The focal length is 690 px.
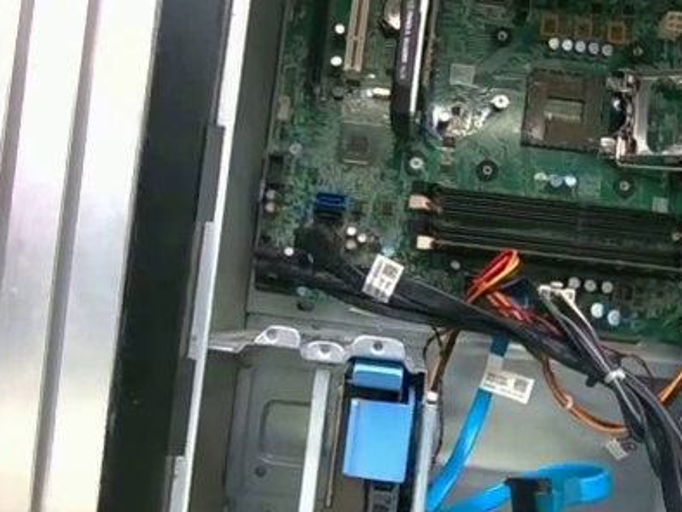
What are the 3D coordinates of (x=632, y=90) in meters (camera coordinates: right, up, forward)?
(0.158, 0.090, 0.364)

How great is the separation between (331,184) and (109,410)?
19.3cm

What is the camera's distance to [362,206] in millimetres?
376

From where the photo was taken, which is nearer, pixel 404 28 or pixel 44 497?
pixel 404 28

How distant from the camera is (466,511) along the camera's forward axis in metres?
0.275

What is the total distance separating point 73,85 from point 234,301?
0.568 feet

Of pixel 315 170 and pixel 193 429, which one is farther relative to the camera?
pixel 315 170

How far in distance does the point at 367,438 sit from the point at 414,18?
0.189 m

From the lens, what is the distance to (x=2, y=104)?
420 mm

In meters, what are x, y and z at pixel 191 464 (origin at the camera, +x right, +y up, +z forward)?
(-0.048, -0.068, 0.225)

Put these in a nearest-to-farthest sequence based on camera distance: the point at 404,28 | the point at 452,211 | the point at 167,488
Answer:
the point at 167,488 < the point at 404,28 < the point at 452,211

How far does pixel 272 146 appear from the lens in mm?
385

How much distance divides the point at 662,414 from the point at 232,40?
23.1 centimetres

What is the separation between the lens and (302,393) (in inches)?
15.20

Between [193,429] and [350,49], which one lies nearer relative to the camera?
[193,429]

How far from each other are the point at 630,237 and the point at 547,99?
0.289 ft

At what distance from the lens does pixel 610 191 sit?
366mm

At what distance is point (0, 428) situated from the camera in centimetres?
40.7

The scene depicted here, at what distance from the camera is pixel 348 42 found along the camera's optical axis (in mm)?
371

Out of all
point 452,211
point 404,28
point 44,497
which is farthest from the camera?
point 44,497

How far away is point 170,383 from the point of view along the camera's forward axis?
22.1 centimetres

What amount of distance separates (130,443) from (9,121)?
0.900 ft

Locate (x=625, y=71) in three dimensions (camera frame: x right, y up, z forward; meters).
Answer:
(0.155, 0.100, 0.366)
